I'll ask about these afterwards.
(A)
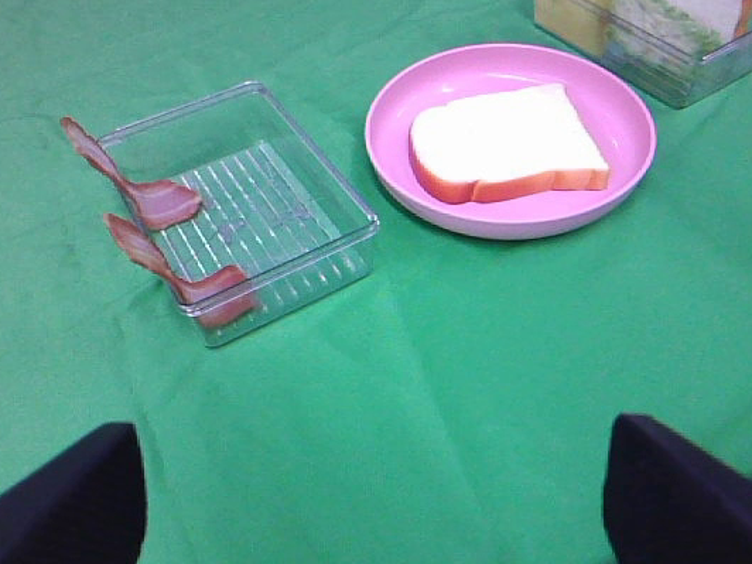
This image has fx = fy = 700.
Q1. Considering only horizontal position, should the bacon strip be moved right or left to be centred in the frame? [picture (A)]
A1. Right

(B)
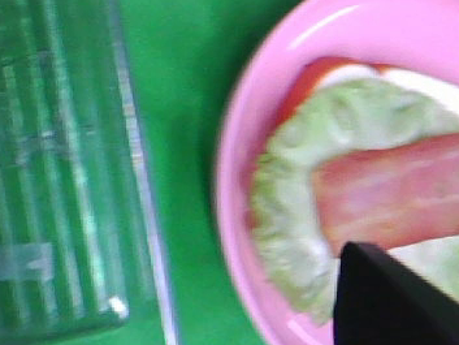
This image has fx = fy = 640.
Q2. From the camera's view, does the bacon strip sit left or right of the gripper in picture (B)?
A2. Right

